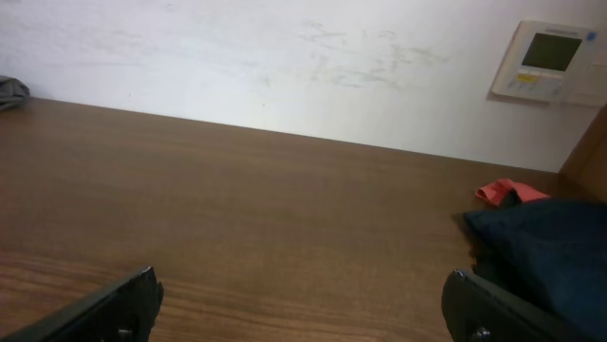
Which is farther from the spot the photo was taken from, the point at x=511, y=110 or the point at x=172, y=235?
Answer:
The point at x=511, y=110
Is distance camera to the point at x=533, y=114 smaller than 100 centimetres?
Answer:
Yes
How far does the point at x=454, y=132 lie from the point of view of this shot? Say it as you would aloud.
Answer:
Sixty-one centimetres
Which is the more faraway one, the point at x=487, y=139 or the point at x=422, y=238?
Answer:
The point at x=487, y=139
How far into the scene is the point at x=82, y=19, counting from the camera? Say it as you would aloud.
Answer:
Fifty-four centimetres
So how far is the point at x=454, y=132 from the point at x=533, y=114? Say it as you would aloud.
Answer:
Fourteen centimetres
